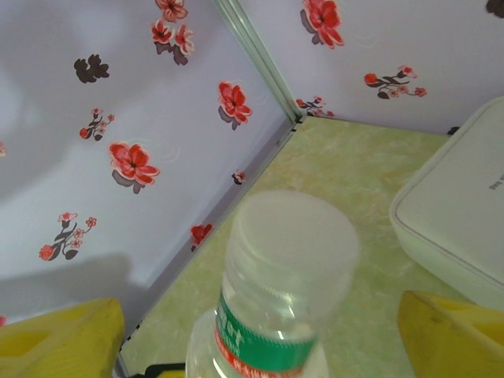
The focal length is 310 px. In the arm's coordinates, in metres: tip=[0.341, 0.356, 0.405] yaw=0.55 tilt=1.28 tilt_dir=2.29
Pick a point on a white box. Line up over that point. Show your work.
White box: at (446, 214)
Where the gripper would land: below the image
Error right in the image: about 0.107 m
Error up in the image: about 0.202 m
Image right, in the arm's axes = (cos(yaw), sin(yaw)) = (cos(0.55), sin(0.55)) = (0.853, 0.523)
Image up, in the arm's axes = (-sin(yaw), cos(yaw)) = (-0.523, 0.853)
Move = error right * image right + error up * image up = 0.107 * (0.853, 0.523) + 0.202 * (-0.523, 0.853) = (-0.014, 0.228) m
New position = tip + move = (0.341, 0.356) + (-0.014, 0.228) = (0.327, 0.584) m
Length of the move = sqrt((-0.014)^2 + 0.228^2) = 0.228 m
Lined up already (within 0.02 m)? 0.228 >= 0.02, so no
